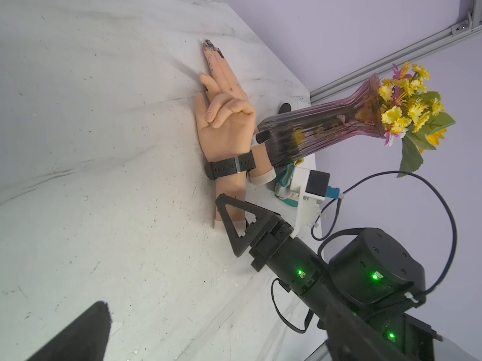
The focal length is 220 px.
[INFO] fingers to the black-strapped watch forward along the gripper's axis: 24.6 centimeters
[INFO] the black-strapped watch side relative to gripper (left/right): Right
